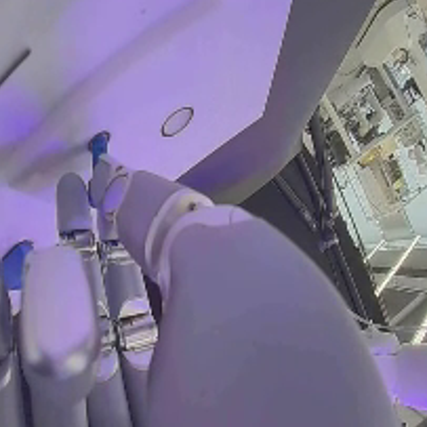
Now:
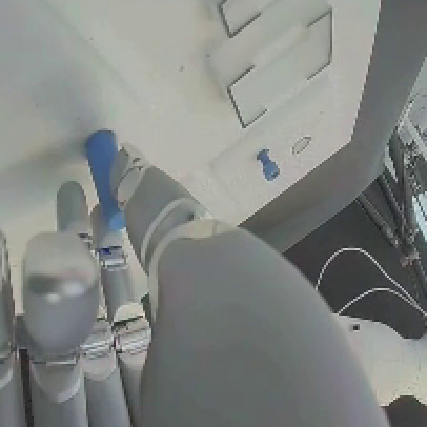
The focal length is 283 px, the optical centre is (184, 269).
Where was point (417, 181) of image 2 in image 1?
[332, 156]
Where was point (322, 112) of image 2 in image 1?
[217, 70]
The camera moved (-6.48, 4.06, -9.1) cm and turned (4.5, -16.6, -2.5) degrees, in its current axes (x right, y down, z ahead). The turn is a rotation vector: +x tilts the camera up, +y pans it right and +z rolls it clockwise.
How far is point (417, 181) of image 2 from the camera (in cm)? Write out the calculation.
Same point in image 1: (332, 156)
Lens distortion: too large to triangulate
Estimated depth: about 240.0 cm
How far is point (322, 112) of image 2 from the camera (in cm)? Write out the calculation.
Same point in image 1: (217, 70)
Lens distortion: too large to triangulate
Estimated depth: about 22.8 cm
